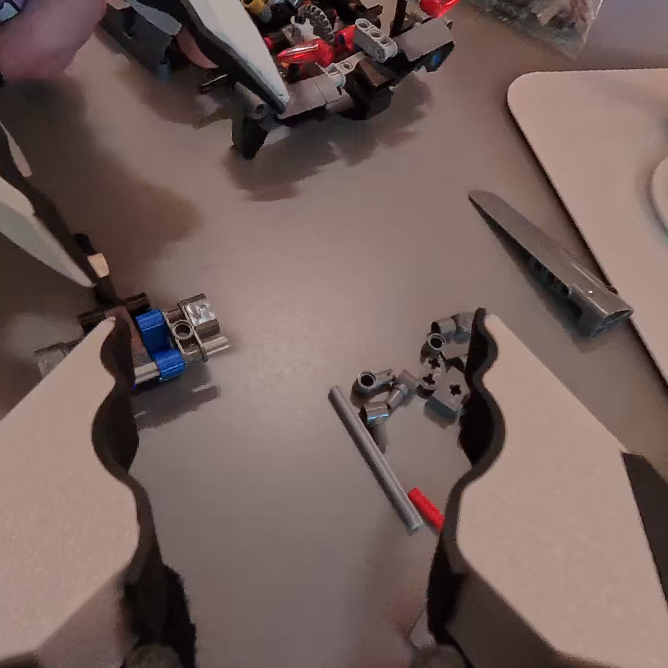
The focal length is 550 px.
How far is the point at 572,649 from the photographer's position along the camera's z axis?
0.061 meters

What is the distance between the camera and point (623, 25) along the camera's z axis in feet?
1.236

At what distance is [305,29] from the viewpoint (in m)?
0.222

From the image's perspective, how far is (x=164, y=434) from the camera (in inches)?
7.11

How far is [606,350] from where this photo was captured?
238 millimetres

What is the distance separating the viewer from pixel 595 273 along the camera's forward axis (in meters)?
0.260

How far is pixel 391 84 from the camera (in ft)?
0.834

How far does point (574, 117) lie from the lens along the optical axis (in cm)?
31.1

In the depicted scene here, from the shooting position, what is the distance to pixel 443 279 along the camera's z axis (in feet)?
0.787
